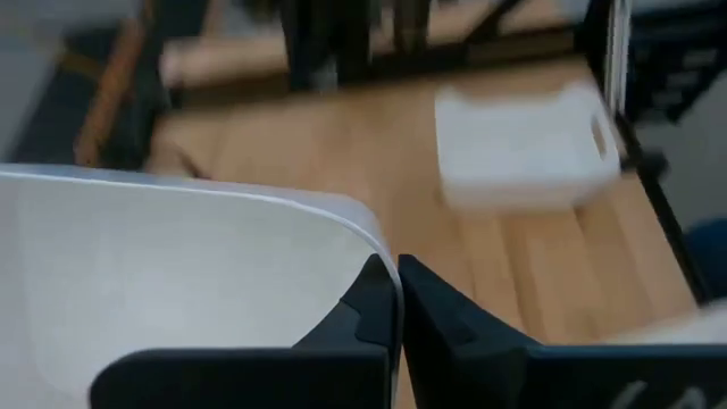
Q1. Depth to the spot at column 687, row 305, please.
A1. 39.4 cm.

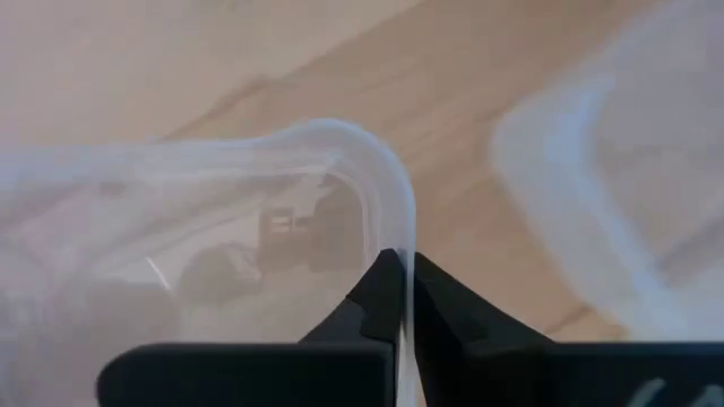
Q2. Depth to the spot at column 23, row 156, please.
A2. 16.4 cm.

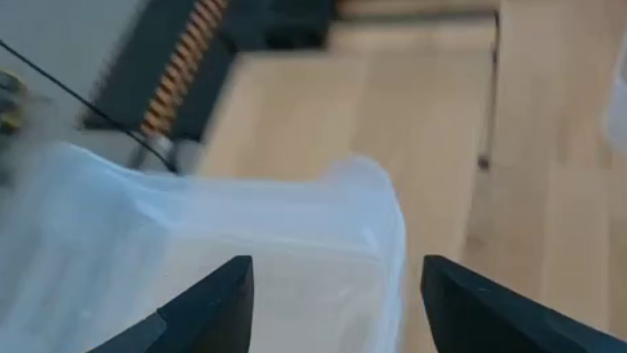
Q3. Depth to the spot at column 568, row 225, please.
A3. 36.8 cm.

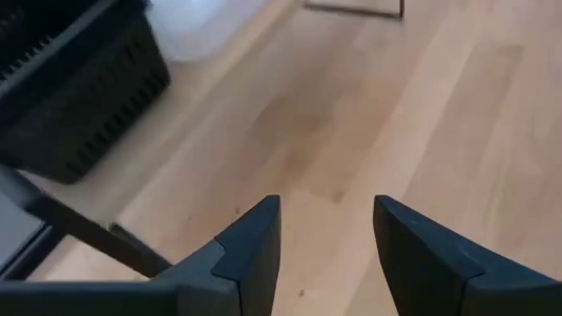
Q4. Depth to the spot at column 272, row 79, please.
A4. 44.5 cm.

